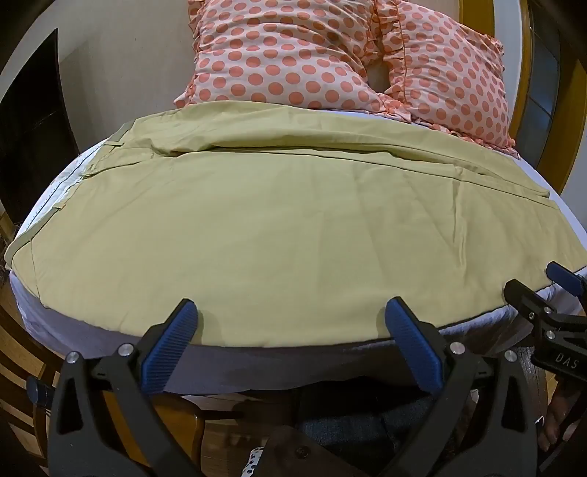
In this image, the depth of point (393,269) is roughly 128 mm.
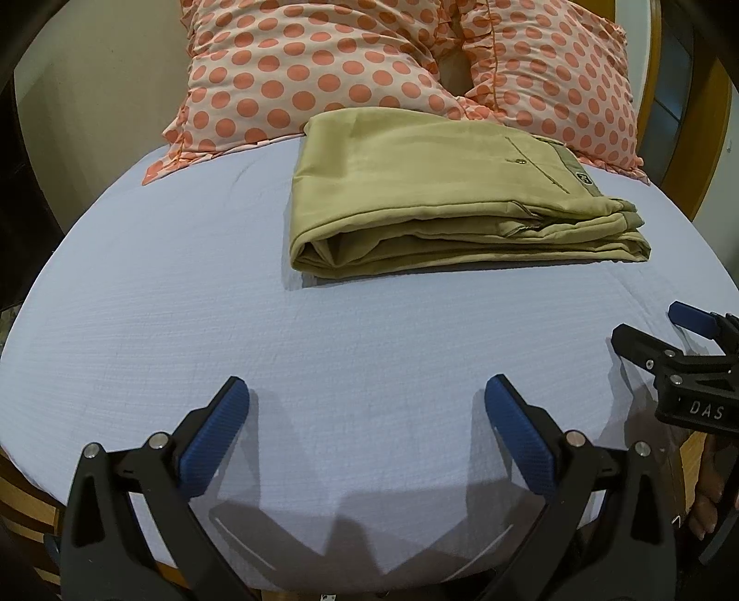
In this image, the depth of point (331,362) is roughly 121 mm.
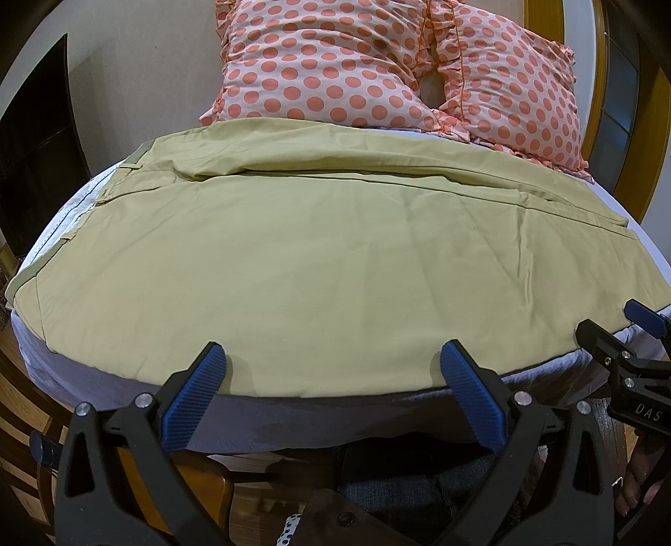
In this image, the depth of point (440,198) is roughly 212 mm.
